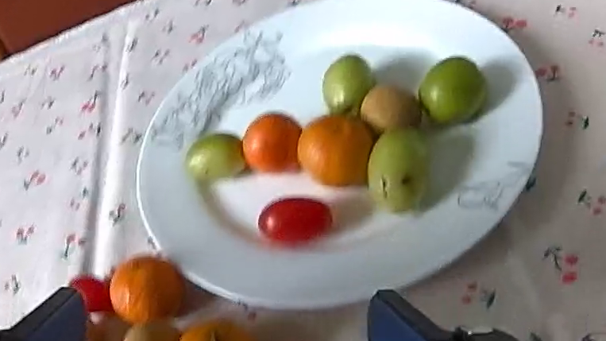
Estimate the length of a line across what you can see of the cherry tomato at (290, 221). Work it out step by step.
Physical size ≈ 3.2 cm
Edge pixels: (258, 221), (332, 221)
Size in the image = 332 - 258 = 74 px
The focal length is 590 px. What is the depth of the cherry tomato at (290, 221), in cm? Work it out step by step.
Distance = focal length * physical size / size in the image = 590 * 3.2 / 74 = 25.5 cm
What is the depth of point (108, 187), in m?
0.34
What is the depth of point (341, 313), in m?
0.23
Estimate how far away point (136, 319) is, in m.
0.25
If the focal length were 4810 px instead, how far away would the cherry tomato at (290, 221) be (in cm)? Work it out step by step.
Distance = focal length * physical size / size in the image = 4810 * 3.2 / 74 = 208.0 cm
